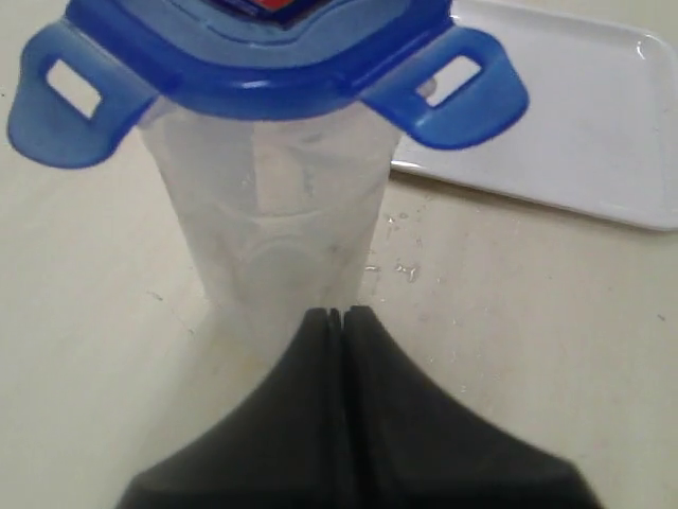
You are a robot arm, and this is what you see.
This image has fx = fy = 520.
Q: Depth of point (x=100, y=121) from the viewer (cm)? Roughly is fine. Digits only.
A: 10
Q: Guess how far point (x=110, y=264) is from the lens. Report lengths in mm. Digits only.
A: 272
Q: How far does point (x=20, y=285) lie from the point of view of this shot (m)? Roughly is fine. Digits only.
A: 0.26
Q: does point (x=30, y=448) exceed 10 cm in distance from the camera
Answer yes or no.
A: Yes.
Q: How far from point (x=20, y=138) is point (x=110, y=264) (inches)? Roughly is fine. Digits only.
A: 7
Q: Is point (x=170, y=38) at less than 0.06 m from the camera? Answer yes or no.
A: No.
